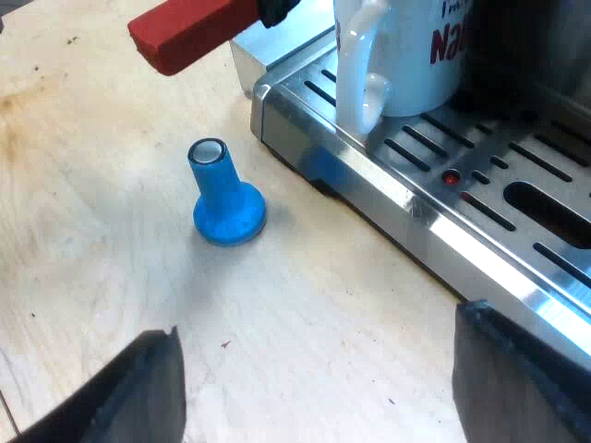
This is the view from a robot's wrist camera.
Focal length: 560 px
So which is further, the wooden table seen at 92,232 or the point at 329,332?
wooden table seen at 92,232
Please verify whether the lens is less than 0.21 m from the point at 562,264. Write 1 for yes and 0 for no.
0
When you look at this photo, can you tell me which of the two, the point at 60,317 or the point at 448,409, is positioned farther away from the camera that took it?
point at 60,317
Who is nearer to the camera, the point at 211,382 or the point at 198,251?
point at 211,382
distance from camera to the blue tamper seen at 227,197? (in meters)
0.365
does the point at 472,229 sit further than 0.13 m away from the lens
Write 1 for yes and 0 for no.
1
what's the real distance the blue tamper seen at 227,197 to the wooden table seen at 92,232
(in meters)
0.114
